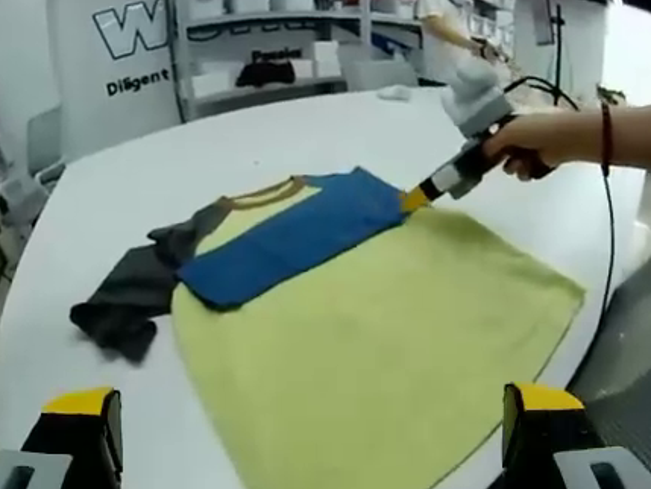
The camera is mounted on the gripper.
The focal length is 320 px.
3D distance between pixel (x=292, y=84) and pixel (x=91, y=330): 231 centimetres
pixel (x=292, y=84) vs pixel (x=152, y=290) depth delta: 188 centimetres
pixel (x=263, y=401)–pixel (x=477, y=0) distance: 489 centimetres
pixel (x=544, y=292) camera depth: 28 centimetres
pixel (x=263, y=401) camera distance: 21 centimetres
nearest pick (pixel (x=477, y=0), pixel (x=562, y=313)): pixel (x=562, y=313)
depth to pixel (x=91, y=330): 24 centimetres
